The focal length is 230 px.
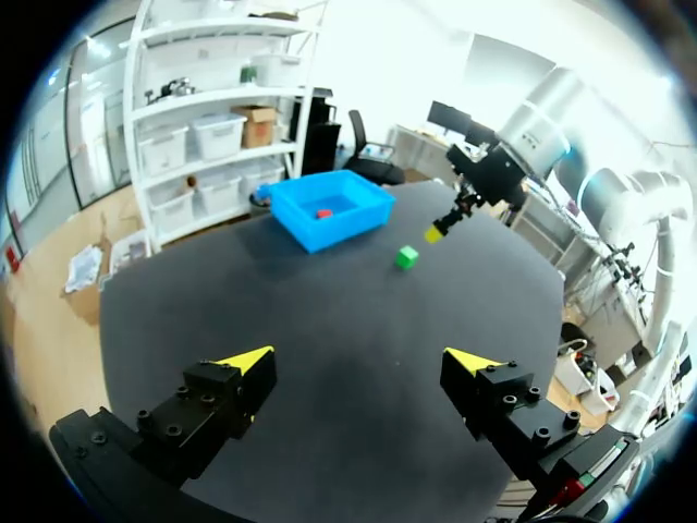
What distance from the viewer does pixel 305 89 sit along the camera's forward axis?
3.712ft

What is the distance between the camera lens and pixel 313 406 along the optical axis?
9.09 inches

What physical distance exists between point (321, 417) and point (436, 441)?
15.0 cm

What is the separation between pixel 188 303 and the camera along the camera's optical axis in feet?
0.904

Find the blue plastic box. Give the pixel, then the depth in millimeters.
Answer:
(310,231), 383 millimeters

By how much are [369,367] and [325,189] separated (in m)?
0.430

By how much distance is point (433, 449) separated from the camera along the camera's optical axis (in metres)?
0.210

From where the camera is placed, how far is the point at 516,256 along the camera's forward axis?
0.619 meters

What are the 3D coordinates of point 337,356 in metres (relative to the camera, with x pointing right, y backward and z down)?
(-0.028, -0.287, 0.119)

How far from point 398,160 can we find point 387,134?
447 mm

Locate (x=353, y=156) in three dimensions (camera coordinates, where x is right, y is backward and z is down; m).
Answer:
(-0.041, -1.716, -0.895)

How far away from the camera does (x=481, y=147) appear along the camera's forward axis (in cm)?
224.3

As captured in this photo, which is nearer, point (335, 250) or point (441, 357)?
point (441, 357)

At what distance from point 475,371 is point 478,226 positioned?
2.403ft

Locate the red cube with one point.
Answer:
(323, 214)

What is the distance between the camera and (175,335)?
23.6 cm

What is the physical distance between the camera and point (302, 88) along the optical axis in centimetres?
112.0

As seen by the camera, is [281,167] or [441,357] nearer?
[441,357]

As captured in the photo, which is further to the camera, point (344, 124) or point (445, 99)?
point (445, 99)
